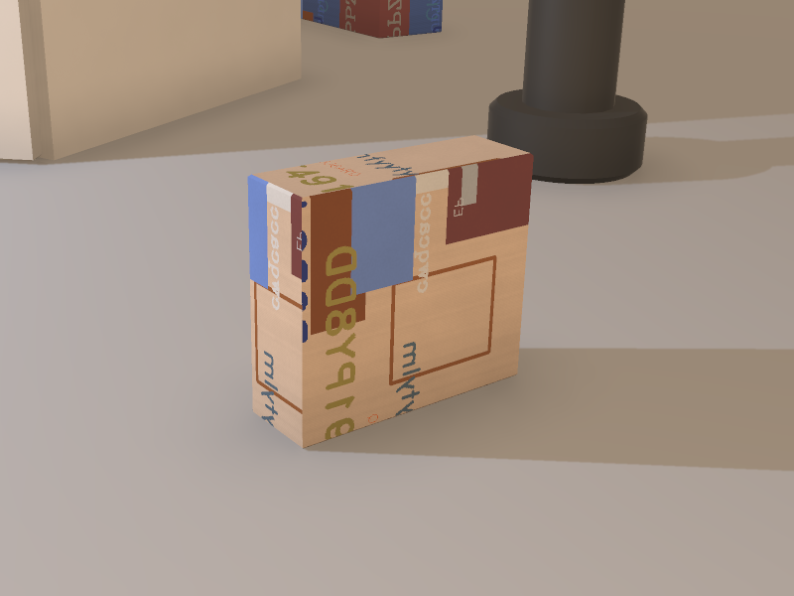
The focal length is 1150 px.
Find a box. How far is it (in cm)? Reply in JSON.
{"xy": [385, 282], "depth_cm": 34.7}
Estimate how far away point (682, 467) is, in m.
0.34
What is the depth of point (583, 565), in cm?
29.7
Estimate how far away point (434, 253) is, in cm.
35.6
